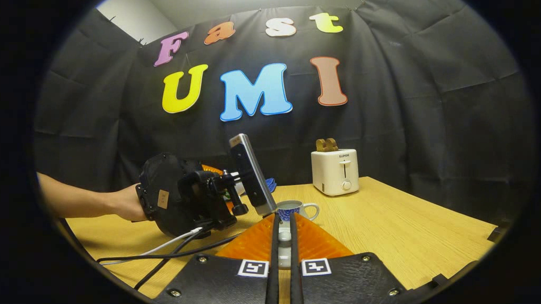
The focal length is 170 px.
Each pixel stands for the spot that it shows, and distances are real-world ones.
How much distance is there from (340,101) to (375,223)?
0.662m

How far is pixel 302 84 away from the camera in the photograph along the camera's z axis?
0.740 meters

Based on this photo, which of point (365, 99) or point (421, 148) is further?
point (365, 99)

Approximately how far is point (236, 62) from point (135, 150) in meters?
0.858

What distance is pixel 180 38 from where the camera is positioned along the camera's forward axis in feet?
2.729

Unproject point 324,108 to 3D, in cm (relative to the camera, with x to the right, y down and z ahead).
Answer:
(25.4, -23.1, 73.5)

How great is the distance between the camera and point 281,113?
739 mm

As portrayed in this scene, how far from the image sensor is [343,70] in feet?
2.374

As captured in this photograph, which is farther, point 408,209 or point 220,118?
point 220,118

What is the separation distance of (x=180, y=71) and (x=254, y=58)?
18.19 inches

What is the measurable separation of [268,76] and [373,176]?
75.6cm

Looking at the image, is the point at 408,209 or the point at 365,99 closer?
the point at 408,209

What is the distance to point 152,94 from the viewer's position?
78.8 centimetres

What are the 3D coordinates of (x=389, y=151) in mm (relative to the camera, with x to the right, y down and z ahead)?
(535, 4, 614)

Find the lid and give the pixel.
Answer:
[284, 250]

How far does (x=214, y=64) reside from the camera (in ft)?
2.570

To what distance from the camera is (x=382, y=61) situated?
1.954 ft

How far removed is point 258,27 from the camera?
0.796m
